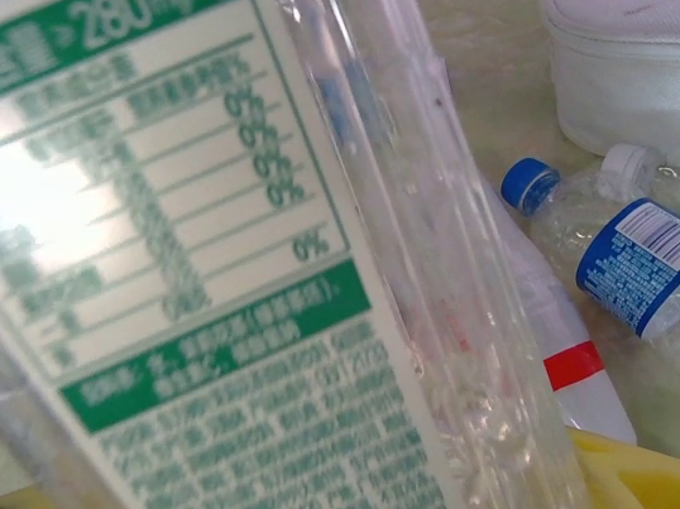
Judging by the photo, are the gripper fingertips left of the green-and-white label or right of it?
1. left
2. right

2

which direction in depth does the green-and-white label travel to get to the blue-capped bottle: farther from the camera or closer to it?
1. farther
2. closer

1

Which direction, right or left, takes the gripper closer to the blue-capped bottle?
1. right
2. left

1

